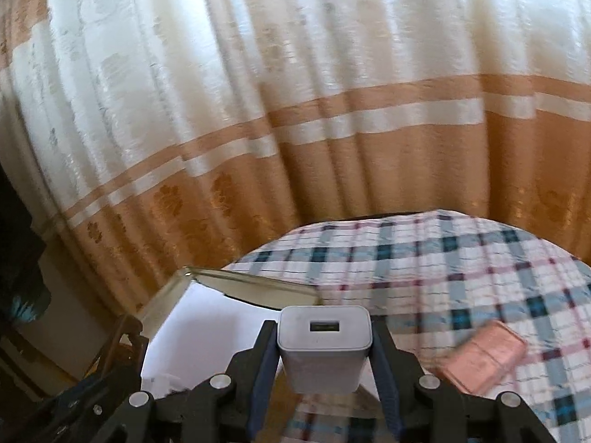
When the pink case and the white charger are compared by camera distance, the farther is the pink case.
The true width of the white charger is 3.5 centimeters.
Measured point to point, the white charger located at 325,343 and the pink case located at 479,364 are 14.5 centimeters apart.
